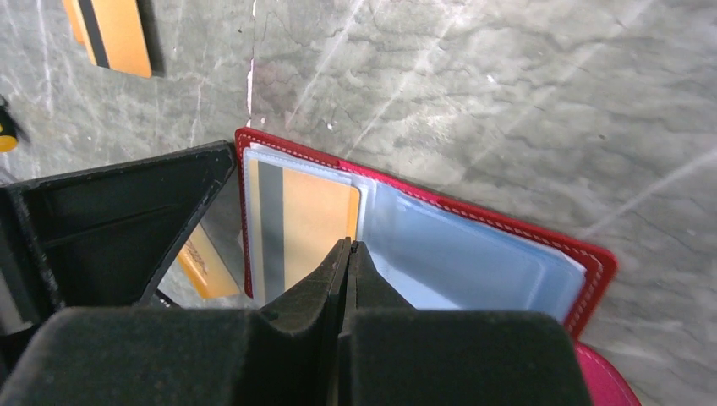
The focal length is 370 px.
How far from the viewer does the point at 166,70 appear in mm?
183

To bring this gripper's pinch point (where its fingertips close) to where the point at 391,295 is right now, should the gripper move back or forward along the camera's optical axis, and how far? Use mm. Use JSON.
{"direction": "back", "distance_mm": 61}

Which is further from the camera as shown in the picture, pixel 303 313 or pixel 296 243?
pixel 296 243

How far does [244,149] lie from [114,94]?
109mm

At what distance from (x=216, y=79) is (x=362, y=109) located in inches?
3.07

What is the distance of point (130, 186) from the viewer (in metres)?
0.15

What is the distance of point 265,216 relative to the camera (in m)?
0.18

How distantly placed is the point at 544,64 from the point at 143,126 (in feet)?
0.70

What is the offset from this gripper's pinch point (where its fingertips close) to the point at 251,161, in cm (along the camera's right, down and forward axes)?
(-4.8, -3.7, 2.4)

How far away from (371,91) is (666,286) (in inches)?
4.39

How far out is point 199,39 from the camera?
163 mm

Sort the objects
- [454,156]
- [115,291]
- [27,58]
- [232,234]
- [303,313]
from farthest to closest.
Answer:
1. [27,58]
2. [232,234]
3. [115,291]
4. [454,156]
5. [303,313]

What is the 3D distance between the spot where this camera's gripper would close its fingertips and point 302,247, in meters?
0.04

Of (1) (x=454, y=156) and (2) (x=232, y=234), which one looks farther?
(2) (x=232, y=234)

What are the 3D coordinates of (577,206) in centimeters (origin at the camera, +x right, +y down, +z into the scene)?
(6.5, 0.2, 11.2)

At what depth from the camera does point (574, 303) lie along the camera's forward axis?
12.2 cm

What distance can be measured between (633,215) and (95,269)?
0.19 metres

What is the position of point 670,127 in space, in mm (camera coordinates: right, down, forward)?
(78, -19, 93)

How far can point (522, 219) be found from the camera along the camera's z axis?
12.3cm

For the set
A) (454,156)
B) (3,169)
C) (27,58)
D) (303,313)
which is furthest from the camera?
(3,169)

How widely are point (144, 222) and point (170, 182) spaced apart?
21 mm

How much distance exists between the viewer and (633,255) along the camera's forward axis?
0.360 feet

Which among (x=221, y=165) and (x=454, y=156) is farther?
(x=221, y=165)

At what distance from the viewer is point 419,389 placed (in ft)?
0.10

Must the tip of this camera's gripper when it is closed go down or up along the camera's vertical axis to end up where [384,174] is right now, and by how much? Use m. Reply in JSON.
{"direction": "up", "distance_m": 0.029}

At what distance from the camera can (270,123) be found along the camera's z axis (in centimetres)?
16.3

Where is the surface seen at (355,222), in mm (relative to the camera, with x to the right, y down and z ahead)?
(-4, 9, 154)
